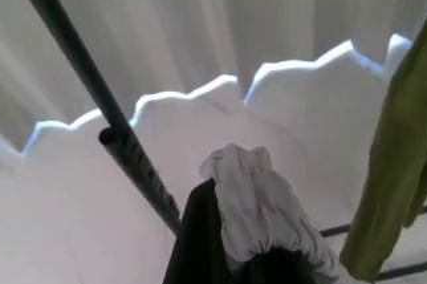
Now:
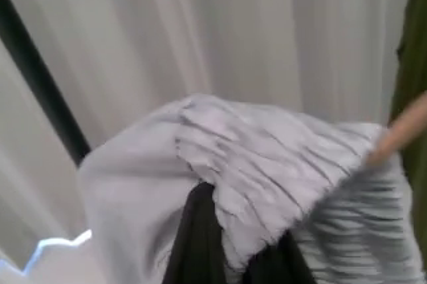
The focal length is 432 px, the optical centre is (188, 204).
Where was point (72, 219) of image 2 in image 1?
[69, 104]
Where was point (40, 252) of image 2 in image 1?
[37, 134]
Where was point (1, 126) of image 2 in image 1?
out of view
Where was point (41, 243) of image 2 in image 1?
[38, 125]
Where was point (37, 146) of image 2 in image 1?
[30, 24]
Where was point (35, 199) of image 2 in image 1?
[30, 80]
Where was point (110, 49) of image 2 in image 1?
out of view
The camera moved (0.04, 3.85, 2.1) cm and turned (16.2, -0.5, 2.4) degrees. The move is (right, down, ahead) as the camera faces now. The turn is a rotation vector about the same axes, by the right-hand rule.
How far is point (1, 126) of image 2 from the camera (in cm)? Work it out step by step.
Match in image 1: out of view, so can't triangulate
Estimated depth ≈ 113.2 cm
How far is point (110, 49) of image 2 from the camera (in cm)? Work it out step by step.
Match in image 1: out of view, so can't triangulate
Estimated depth ≈ 103.9 cm
